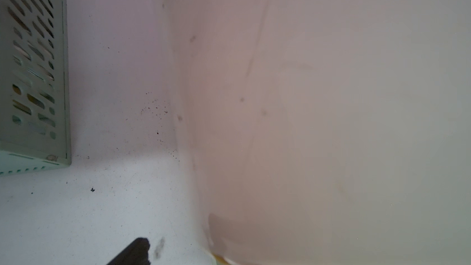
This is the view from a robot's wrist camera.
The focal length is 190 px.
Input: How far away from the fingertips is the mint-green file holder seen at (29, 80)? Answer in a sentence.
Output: That's about 21.8 cm.
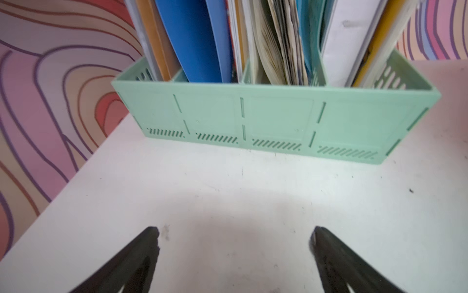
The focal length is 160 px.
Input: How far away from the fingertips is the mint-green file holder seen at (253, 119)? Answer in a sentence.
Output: That's about 11.9 cm.
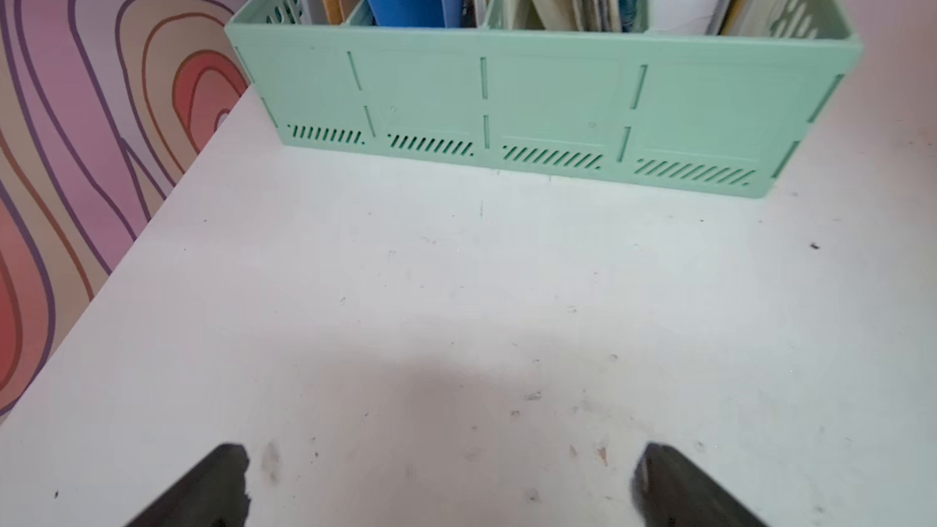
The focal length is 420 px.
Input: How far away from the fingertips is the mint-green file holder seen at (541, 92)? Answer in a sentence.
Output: That's about 18.6 cm.
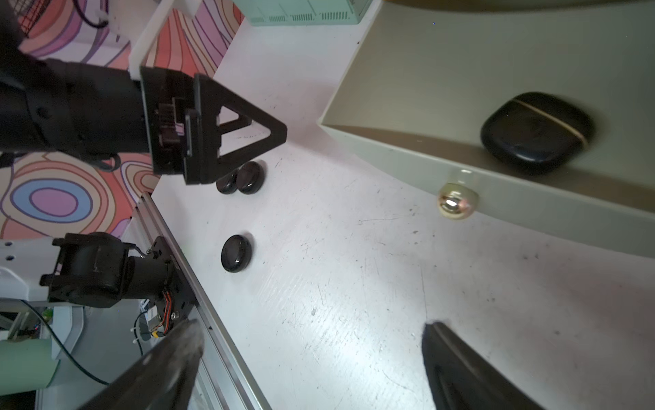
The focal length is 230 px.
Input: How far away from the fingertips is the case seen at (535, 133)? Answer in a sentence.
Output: That's about 18.5 cm.
